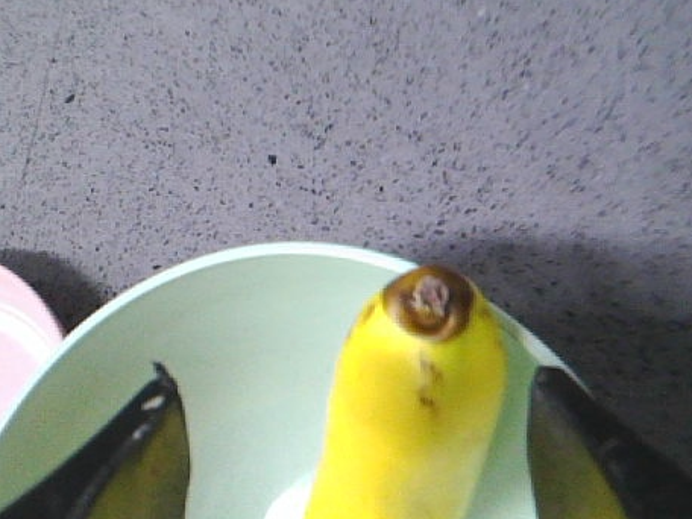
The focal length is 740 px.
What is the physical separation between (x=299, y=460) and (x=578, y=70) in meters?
0.180

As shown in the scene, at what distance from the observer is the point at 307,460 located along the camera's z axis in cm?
26.9

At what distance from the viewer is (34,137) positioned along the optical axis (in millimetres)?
390

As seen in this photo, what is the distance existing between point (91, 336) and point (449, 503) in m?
0.113

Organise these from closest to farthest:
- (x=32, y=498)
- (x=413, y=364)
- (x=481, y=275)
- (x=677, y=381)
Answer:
(x=32, y=498) → (x=413, y=364) → (x=677, y=381) → (x=481, y=275)

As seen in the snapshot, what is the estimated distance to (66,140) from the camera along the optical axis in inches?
14.96

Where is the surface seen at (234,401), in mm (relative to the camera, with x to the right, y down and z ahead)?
(-39, 49, 261)

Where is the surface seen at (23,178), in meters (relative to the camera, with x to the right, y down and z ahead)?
(-0.166, -0.042, 0.384)

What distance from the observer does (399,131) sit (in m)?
0.308

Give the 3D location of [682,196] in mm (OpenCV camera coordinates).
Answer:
(116, -22, 259)

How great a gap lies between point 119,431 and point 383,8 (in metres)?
0.271

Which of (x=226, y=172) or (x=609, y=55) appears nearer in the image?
(x=609, y=55)

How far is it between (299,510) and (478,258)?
11.1 cm

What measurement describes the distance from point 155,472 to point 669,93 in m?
0.241

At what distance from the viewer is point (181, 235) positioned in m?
0.335

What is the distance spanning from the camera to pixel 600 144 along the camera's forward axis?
27.5cm

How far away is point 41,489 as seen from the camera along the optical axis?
85 millimetres

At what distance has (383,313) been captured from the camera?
15.9 centimetres

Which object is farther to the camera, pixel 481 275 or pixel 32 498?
pixel 481 275

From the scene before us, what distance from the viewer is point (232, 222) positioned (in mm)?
327

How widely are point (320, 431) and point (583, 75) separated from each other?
16.7 centimetres

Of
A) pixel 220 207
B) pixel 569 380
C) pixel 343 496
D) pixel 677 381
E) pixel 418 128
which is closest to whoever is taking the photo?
pixel 569 380

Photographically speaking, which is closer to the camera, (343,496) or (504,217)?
(343,496)
